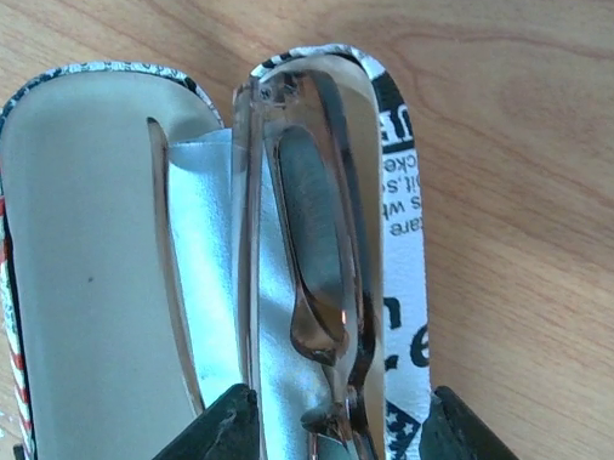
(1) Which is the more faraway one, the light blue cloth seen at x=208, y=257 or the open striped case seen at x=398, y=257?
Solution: the light blue cloth
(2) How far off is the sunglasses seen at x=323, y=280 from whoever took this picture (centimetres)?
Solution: around 11.0 centimeters
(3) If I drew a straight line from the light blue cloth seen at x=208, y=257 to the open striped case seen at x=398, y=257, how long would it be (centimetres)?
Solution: around 5.5 centimeters
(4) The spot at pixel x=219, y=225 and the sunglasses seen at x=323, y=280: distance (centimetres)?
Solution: around 3.1 centimeters
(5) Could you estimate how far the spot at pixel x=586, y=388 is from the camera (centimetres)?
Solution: around 12.6 centimeters
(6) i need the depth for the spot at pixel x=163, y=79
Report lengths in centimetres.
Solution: around 11.7 centimeters
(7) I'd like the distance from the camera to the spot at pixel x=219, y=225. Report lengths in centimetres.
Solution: around 12.1 centimeters
